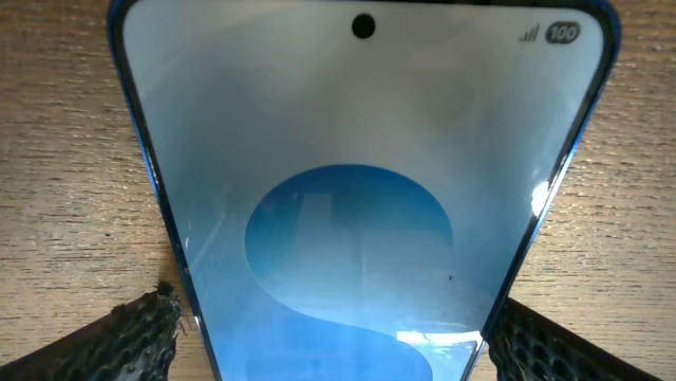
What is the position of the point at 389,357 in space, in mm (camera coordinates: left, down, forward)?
(-14, 45, 93)

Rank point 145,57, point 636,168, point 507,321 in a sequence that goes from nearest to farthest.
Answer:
point 145,57 → point 636,168 → point 507,321

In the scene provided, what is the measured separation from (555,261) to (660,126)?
1.49 inches

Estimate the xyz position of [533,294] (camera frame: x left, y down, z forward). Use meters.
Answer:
(-0.054, 0.029, 0.094)

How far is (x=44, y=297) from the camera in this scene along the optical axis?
0.318 feet

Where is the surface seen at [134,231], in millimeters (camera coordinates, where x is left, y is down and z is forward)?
(50, 10, 84)

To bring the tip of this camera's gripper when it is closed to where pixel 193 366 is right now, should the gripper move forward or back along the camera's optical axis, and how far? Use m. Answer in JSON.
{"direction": "forward", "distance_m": 0.020}

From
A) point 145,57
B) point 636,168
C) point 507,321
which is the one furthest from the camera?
point 507,321

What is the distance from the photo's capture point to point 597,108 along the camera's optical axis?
0.216 feet

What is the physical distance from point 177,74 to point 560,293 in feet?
0.348

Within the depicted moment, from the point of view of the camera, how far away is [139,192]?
0.254 feet

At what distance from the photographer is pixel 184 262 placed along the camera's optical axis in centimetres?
7.6

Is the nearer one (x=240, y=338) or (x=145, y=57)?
(x=145, y=57)

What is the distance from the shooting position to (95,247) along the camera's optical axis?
0.087 m

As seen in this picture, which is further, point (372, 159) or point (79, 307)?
point (79, 307)

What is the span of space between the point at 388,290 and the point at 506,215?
3.0 centimetres

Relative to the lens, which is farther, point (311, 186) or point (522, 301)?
point (522, 301)

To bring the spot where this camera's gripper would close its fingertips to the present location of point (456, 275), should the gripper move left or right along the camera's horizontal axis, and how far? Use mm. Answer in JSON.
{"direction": "right", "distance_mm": 27}

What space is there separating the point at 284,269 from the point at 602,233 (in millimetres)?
77

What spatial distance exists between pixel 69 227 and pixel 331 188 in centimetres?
6.8

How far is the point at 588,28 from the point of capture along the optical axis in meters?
0.048

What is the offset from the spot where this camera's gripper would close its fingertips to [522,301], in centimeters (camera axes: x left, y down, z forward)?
(-5.2, -0.3, 0.0)

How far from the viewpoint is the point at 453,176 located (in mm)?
62

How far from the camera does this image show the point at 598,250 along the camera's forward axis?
0.280 feet

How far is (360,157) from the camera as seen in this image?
0.060 meters

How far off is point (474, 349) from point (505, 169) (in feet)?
0.184

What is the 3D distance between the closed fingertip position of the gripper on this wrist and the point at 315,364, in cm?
1.6
